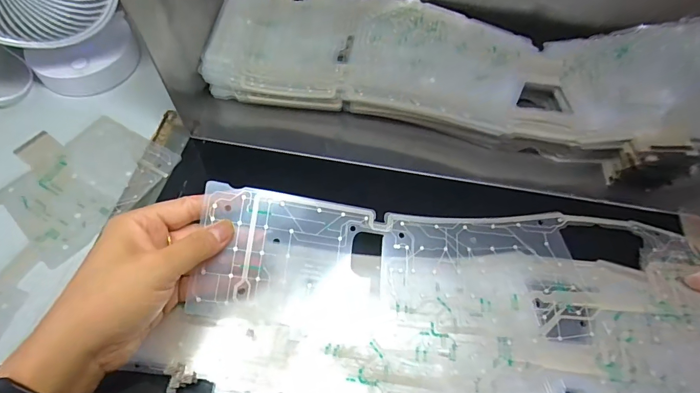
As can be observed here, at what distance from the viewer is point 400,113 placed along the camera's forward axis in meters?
0.370

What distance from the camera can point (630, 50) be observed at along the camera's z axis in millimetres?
388

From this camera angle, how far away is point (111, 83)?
1.323 ft

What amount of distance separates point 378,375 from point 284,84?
0.263m

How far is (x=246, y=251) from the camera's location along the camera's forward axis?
0.895ft

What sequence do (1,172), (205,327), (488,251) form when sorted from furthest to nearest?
(1,172)
(488,251)
(205,327)

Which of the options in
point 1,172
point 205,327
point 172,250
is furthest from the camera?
point 1,172

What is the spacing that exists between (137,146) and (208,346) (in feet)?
0.671

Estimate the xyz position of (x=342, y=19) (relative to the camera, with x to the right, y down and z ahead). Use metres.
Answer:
(-0.009, -0.169, 0.399)

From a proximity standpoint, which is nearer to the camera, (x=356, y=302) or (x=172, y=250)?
(x=172, y=250)

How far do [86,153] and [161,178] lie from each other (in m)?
0.080

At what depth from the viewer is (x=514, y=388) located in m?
0.260

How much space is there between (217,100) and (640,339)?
1.288ft

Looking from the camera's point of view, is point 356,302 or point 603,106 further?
point 603,106

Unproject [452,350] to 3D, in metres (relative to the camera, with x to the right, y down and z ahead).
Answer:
(0.068, 0.103, 0.268)

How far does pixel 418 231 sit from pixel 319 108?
0.155 meters

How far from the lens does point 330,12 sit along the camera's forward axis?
40.5cm

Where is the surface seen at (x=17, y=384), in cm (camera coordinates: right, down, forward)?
(-16.2, 9.1, 18.4)

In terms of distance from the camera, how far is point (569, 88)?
37.6 cm

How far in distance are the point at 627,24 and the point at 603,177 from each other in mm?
149

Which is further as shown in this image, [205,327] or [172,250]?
[205,327]

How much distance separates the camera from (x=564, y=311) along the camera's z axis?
28.9 centimetres

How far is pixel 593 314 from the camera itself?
28.9 cm
